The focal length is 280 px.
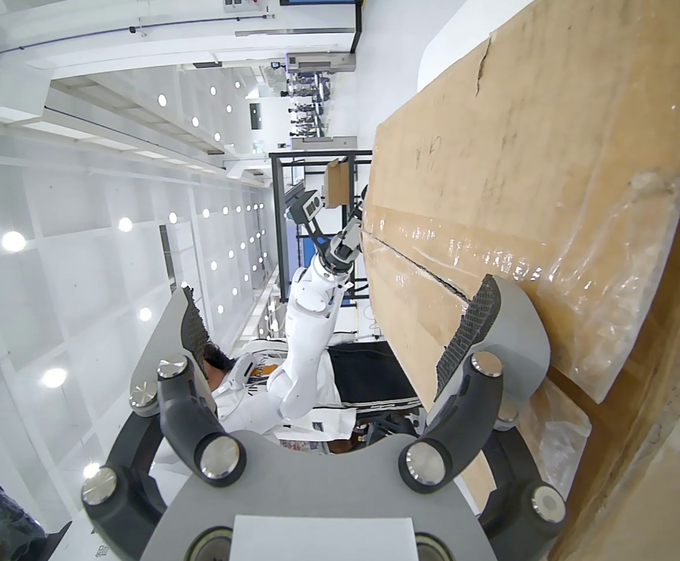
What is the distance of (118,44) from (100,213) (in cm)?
197.8

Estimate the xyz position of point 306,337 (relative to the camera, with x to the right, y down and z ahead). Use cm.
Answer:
(-8.0, 12.4, 60.2)

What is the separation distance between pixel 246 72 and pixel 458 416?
22.048 ft

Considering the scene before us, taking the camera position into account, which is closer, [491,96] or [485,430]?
[485,430]

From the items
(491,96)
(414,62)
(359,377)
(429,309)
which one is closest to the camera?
(491,96)

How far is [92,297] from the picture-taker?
321.5 centimetres

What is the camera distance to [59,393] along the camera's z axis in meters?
2.792

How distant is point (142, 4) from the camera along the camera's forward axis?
2.427 metres

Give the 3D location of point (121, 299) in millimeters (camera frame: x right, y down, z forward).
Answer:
(-2951, 264, 3584)

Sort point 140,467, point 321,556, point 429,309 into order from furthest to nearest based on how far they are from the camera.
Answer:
1. point 429,309
2. point 140,467
3. point 321,556

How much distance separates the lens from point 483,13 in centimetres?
33.7

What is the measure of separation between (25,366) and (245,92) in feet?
18.002

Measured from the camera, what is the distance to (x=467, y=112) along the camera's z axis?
0.401 ft

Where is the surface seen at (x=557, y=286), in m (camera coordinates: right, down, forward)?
(0.062, 0.002, 0.078)

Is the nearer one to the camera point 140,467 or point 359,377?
point 140,467

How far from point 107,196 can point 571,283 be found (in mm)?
4771

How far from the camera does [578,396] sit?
0.259ft

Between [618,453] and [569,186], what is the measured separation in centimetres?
7.6

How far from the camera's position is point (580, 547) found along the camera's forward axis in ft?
0.269

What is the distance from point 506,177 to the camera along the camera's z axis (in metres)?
0.098

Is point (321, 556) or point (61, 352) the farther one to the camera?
point (61, 352)

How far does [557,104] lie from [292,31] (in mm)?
4351

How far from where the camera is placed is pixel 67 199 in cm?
300.2
